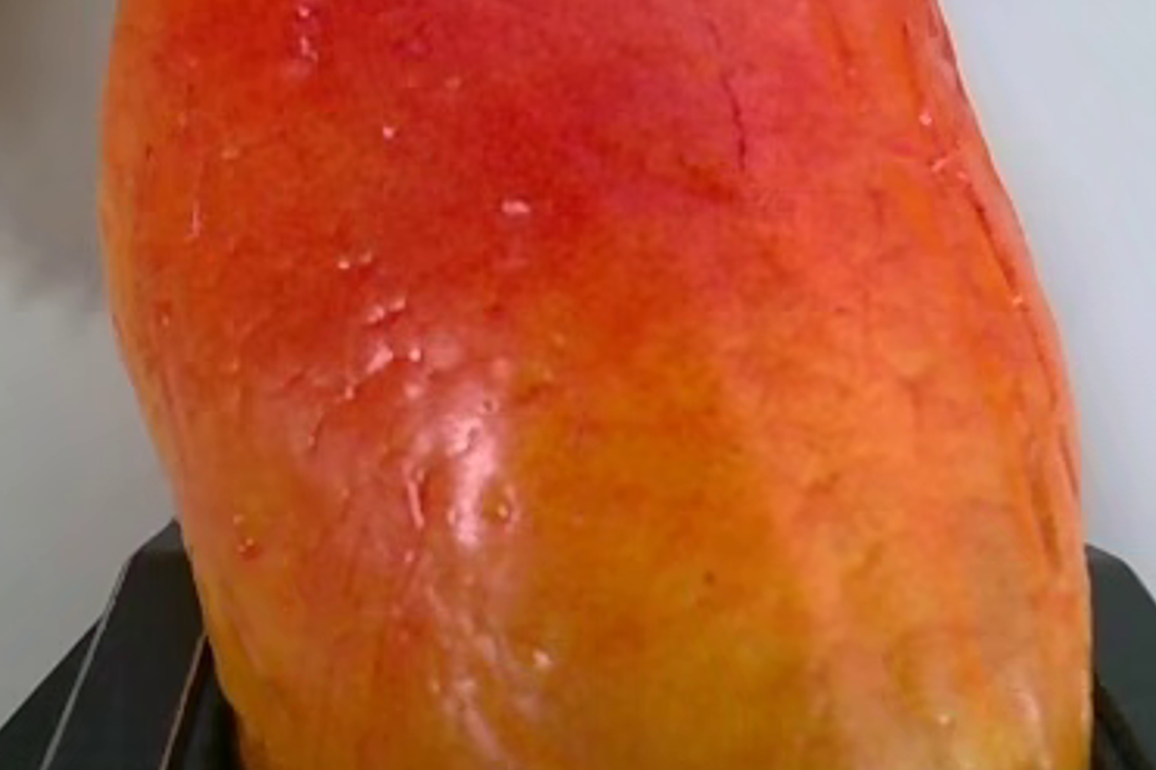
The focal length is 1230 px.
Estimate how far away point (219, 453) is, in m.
0.060
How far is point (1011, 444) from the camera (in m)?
0.061
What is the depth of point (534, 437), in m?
0.055
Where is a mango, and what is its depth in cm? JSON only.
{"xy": [609, 428], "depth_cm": 5.5}
